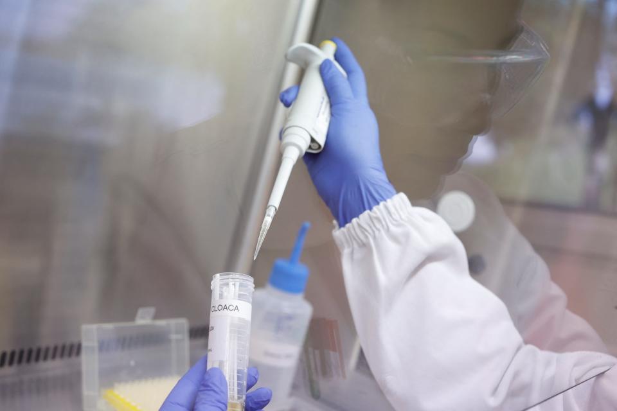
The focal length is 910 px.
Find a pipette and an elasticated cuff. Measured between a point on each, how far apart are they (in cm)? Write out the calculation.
Pipette: at (301, 121), depth: about 100.8 cm
Elasticated cuff: at (373, 222), depth: about 98.1 cm
Gap across the image: about 13.6 cm
Depth gap = 100.8 - 98.1 = 2.7 cm
Total distance = sqrt(gap across the image^2 + depth gap^2) = sqrt(13.6^2 + 2.7^2) = 13.9 cm
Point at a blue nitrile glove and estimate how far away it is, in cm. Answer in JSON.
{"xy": [347, 143], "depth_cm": 103.9}
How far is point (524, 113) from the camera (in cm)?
106.6
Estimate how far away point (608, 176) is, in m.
1.025
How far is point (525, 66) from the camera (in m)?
1.036
